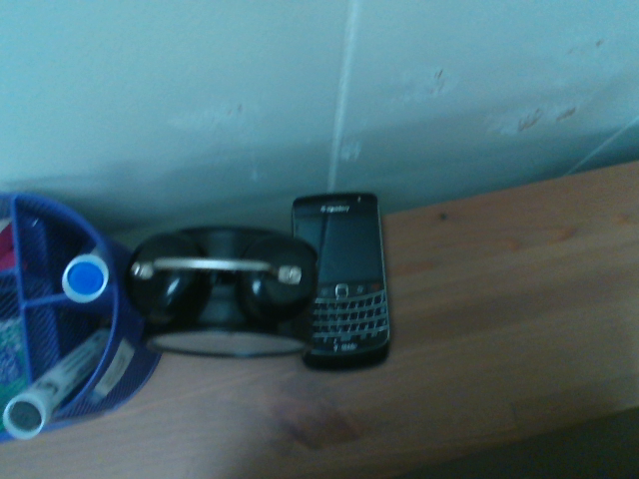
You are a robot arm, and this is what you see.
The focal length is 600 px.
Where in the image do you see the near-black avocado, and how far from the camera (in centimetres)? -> I don't see the near-black avocado anywhere in the frame.
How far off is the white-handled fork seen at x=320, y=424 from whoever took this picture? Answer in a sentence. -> I can't spot any white-handled fork.
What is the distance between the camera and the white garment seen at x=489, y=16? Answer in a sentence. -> I don't see a white garment.
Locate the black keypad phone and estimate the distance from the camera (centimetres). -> x=344, y=279, 39.7 cm
